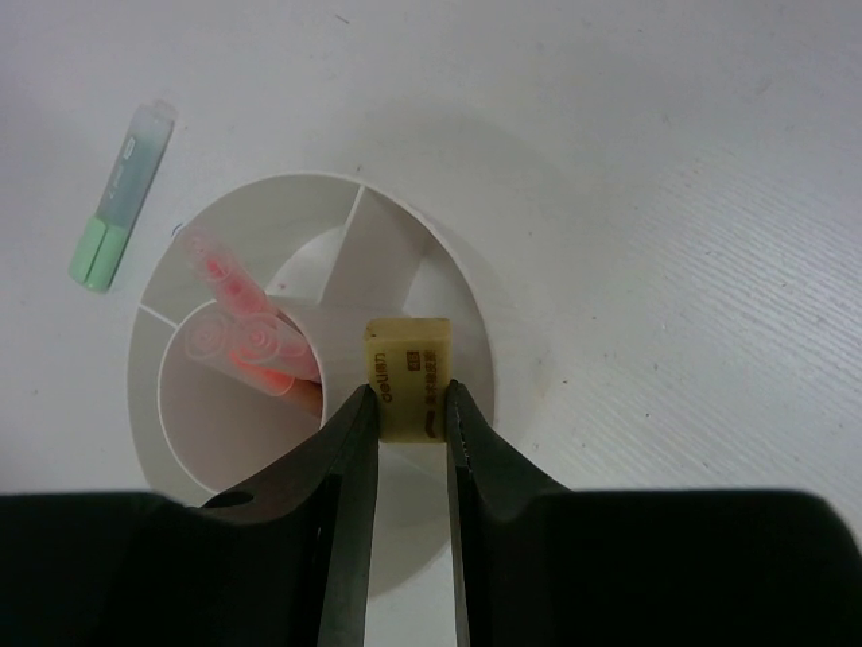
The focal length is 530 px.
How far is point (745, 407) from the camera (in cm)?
21.4
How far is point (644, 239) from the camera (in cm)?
22.8
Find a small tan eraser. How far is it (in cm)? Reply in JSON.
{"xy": [410, 378], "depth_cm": 13.5}
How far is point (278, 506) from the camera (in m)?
0.069
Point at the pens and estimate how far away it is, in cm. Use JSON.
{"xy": [243, 330], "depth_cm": 13.6}
